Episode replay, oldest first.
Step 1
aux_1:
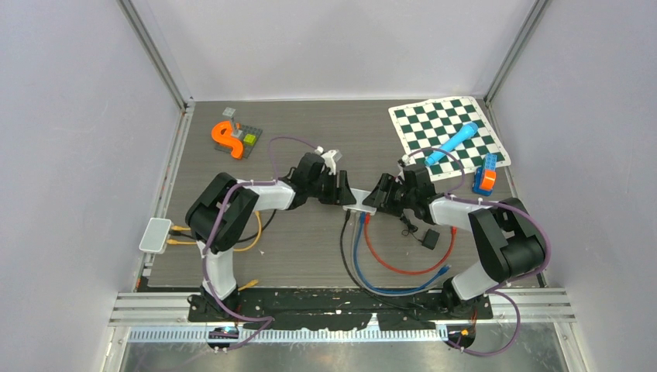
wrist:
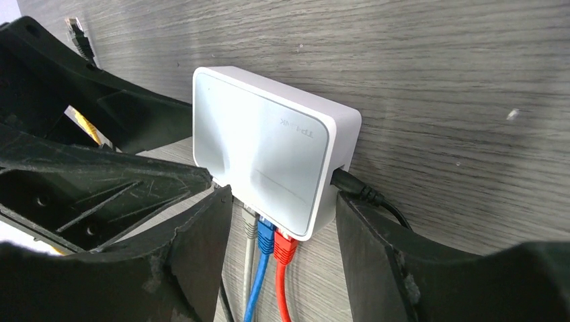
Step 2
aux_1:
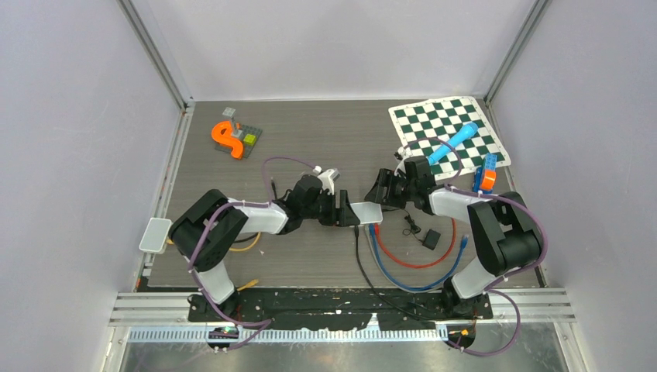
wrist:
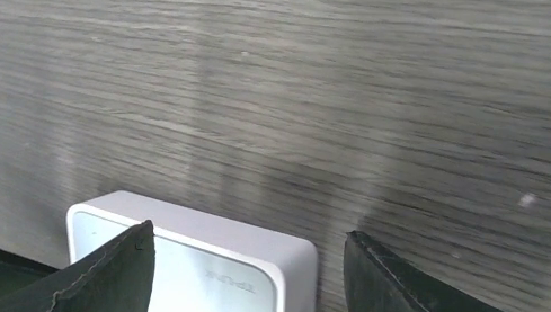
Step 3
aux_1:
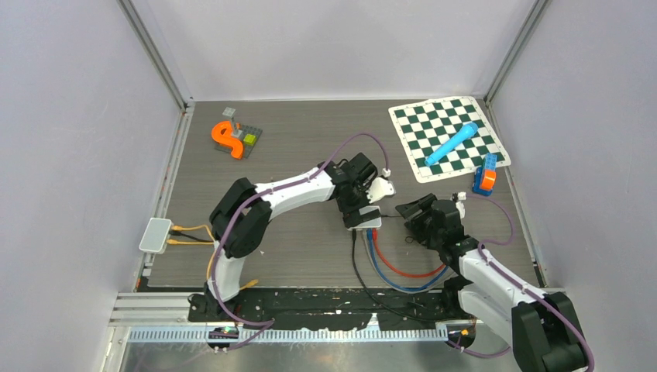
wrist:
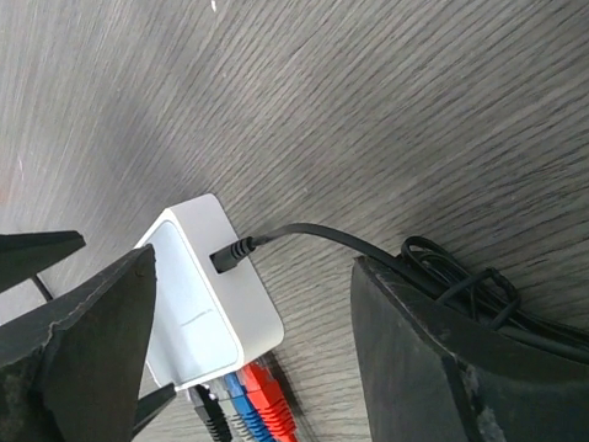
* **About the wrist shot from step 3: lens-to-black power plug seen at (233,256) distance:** 20.1 centimetres
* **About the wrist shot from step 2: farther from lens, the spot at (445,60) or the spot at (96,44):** the spot at (96,44)
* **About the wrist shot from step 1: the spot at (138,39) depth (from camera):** 25.1 centimetres
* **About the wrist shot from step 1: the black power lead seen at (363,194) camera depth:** 12.8 centimetres
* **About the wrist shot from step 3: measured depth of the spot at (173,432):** 34.9 centimetres
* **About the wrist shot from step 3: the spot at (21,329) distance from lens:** 8.8 centimetres
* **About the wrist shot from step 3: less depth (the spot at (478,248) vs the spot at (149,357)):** the spot at (478,248)
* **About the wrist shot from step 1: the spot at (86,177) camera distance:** 14.2 centimetres
